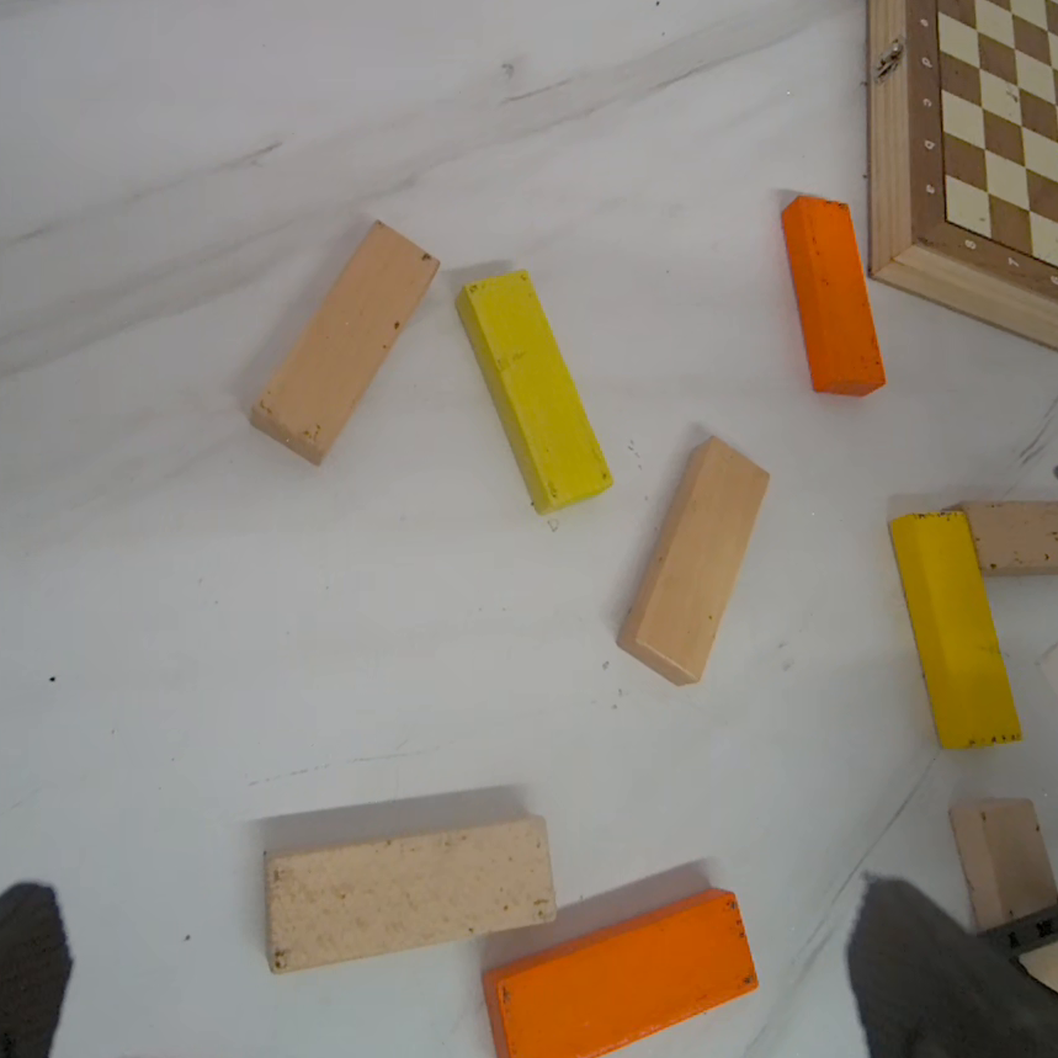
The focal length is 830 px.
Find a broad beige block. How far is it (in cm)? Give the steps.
Pixel: (388, 896)
Opposite edges: (267, 914), (551, 874)
Apparent span = √((551 - 267)² + (914 - 874)²) = 287 px
Physical span ≈ 8.7 cm
Depth = focal length × physical span / apparent span = 830 × 8.7 / 287 = 25.2 cm
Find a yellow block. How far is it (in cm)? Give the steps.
Pixel: (519, 356)
Opposite edges: (490, 278), (577, 501)
Apparent span = √((577 - 490)² + (501 - 278)²) = 239 px
Physical span ≈ 8.8 cm
Depth = focal length × physical span / apparent span = 830 × 8.8 / 239 = 30.6 cm
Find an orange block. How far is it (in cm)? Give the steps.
Pixel: (634, 978)
Opposite edges: (494, 1034), (746, 941)
Apparent span = √((746 - 494)² + (1034 - 941)²) = 269 px
Physical span ≈ 8.9 cm
Depth = focal length × physical span / apparent span = 830 × 8.9 / 269 = 27.5 cm
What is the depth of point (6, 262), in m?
0.286
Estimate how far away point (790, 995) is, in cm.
28.9
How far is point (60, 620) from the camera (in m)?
0.258
